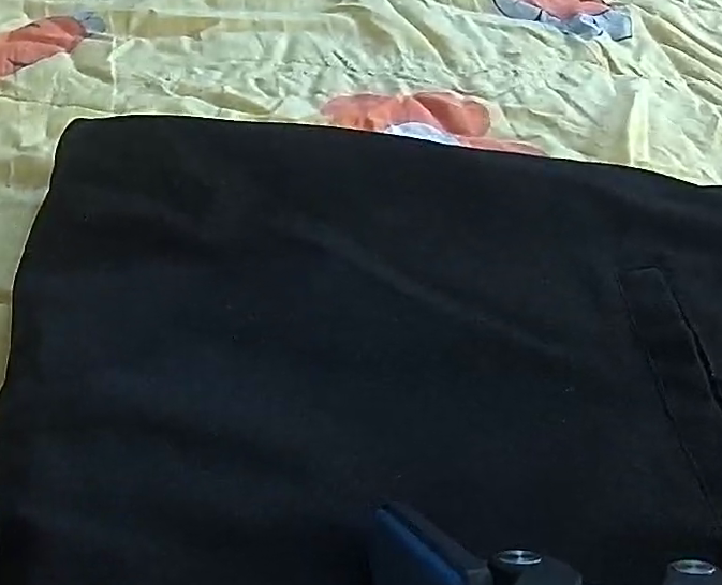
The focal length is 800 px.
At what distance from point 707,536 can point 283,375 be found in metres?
0.107

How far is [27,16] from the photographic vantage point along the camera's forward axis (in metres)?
0.393

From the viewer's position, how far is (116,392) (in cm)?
17.3

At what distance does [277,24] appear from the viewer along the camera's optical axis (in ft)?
1.299

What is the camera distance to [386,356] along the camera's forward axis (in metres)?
0.194

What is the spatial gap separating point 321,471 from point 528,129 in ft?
0.736

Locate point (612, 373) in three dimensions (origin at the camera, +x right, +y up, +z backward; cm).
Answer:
(6.5, -2.0, -19.8)

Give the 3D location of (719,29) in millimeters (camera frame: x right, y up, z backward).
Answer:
(267, 187, -516)

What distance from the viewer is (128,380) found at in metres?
0.177

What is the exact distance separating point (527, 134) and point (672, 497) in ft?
0.660

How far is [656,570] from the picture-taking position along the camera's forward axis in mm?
155

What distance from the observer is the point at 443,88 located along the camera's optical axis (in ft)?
1.188

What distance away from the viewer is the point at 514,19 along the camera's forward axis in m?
0.448

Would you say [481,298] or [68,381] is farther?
[481,298]

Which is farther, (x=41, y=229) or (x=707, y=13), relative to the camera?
(x=707, y=13)

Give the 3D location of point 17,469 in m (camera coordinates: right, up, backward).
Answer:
(-0.072, -0.038, -0.155)

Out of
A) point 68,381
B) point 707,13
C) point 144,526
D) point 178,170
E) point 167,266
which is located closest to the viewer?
point 144,526

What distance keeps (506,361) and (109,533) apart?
0.103 metres

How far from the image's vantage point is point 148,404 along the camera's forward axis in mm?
172

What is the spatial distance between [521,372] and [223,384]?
7.3 cm

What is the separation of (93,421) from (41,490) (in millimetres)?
21

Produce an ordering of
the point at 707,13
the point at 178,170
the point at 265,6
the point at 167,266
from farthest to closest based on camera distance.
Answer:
the point at 707,13 > the point at 265,6 > the point at 178,170 > the point at 167,266

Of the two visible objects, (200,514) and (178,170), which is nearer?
(200,514)
